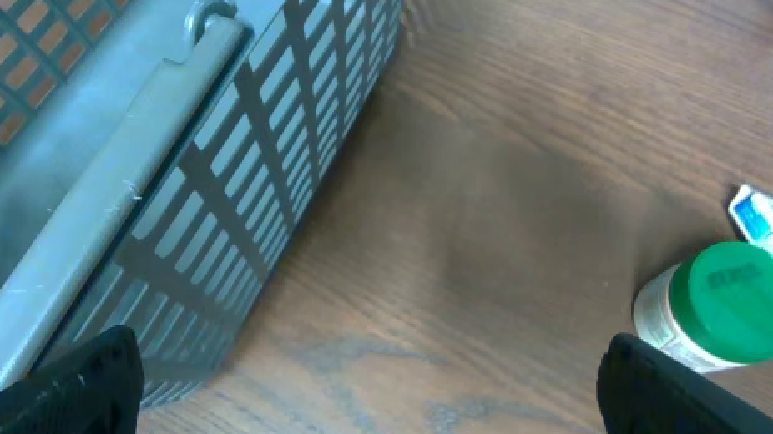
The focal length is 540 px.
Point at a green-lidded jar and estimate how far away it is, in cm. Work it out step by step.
Location: (722, 311)
Edge pixels: (709, 247), (731, 365)
Apparent size = sqrt((731 - 709)^2 + (365 - 247)^2) = 120 px
True size: about 6.5 cm
Depth = focal length * true size / apparent size = 540 * 6.5 / 120 = 29.2 cm
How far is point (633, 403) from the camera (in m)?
0.084
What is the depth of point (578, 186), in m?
0.422
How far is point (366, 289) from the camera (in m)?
0.395
